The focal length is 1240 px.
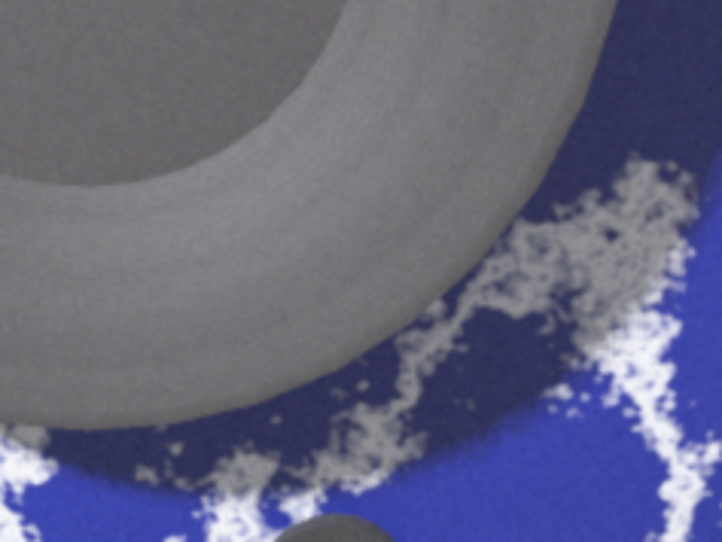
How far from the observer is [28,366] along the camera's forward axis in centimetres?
19.9

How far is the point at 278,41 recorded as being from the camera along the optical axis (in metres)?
0.194

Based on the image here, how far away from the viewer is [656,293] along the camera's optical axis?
217 millimetres

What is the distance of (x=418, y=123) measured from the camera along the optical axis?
0.191m

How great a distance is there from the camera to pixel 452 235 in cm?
19.0

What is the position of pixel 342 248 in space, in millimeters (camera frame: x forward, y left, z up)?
(196, 3, 4)

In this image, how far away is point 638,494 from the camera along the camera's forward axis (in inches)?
9.17

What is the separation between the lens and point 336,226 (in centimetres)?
19.6

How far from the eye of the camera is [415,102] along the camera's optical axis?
191 mm

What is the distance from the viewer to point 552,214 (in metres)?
0.211
